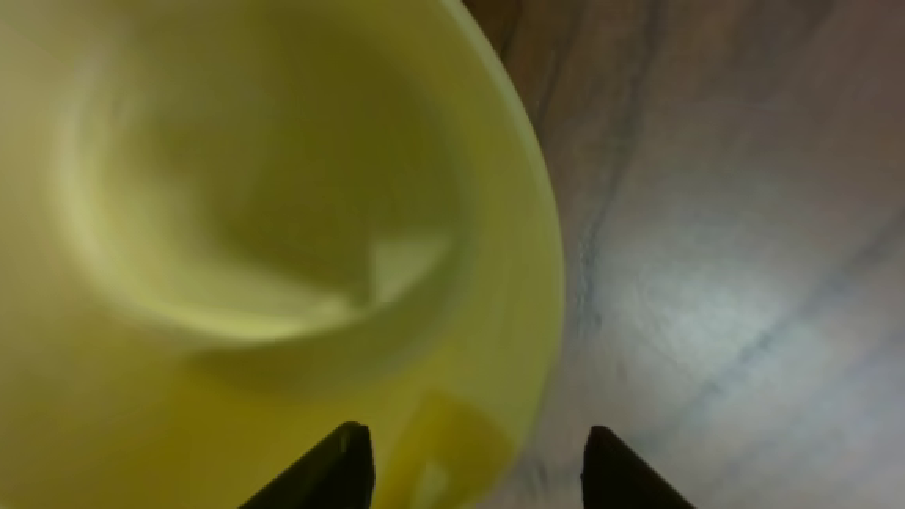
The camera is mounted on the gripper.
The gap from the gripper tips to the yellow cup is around 2.6 in.
